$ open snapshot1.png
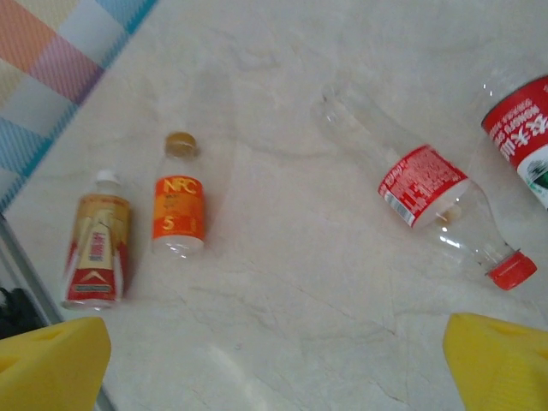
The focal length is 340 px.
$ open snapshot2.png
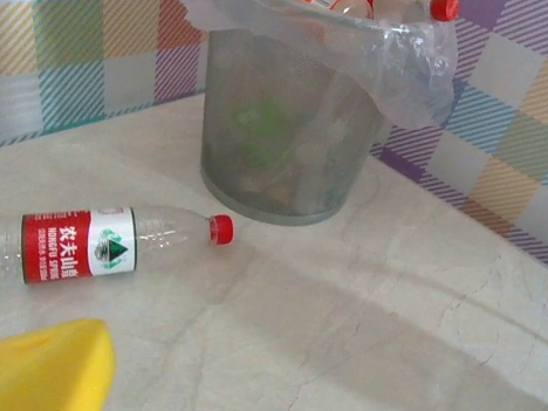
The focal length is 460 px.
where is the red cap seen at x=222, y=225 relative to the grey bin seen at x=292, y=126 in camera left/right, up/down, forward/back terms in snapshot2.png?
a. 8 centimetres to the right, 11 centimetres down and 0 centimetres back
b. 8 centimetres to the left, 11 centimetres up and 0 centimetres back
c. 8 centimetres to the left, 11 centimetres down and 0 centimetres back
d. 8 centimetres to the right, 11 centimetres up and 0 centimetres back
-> c.
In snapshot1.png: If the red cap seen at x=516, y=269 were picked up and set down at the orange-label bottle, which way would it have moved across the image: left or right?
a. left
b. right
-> a.
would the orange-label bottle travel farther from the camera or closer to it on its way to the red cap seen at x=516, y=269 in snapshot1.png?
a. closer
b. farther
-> a.
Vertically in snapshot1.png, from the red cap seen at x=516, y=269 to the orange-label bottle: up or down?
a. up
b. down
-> a.
